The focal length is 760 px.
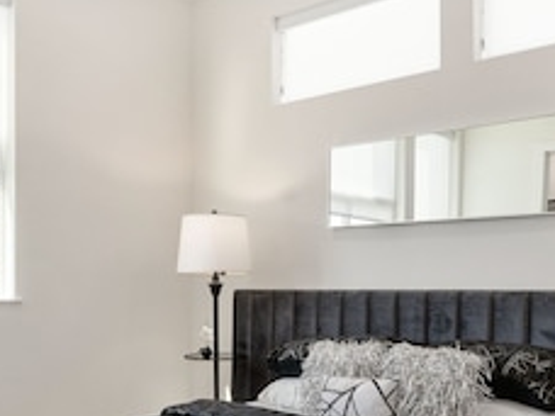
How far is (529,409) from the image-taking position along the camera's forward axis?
335cm

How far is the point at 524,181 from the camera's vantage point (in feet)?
13.4

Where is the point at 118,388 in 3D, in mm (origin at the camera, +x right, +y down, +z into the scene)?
(-1106, 1245, 5099)

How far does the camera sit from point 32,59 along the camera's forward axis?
4787 millimetres

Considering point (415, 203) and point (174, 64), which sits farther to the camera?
point (174, 64)

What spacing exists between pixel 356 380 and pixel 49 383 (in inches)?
84.0

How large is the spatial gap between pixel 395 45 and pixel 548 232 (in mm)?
1493

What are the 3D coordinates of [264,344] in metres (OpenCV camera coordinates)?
(-0.10, 0.90, 4.95)

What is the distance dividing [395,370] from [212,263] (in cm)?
143

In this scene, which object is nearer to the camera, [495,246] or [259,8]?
[495,246]

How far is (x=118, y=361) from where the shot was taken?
5.11m

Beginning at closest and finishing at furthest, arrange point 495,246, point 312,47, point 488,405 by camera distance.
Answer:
point 488,405 → point 495,246 → point 312,47

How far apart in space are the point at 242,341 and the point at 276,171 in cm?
117

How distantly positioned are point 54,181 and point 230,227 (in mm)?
1172

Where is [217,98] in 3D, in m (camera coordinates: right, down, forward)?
(-0.45, -0.78, 5.61)

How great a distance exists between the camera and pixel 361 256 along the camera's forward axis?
4.70 metres

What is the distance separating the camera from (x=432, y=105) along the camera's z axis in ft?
14.7

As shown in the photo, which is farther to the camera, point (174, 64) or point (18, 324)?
point (174, 64)

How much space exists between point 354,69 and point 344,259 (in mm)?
1189

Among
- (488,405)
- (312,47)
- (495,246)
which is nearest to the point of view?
(488,405)

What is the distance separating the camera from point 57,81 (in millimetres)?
4911

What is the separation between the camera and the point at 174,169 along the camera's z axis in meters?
5.63

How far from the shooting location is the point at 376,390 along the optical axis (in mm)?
3539
